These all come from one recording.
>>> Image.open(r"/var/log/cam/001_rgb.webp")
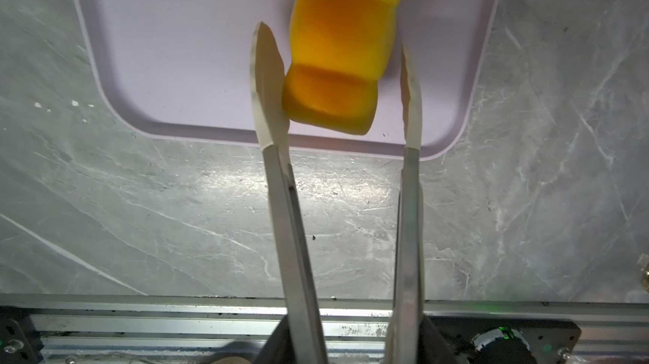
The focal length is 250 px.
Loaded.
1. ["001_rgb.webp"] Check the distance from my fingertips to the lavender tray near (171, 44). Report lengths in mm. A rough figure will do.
209 mm
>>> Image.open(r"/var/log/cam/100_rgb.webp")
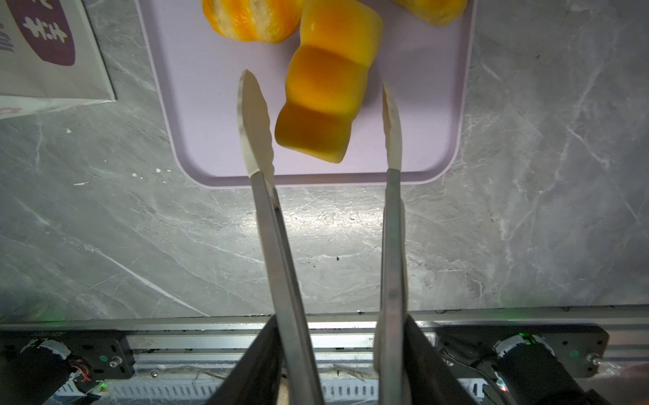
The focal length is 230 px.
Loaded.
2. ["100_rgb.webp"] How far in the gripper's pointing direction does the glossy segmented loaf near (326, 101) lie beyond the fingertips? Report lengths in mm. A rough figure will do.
89 mm
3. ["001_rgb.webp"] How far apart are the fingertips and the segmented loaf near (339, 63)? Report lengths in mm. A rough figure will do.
107 mm
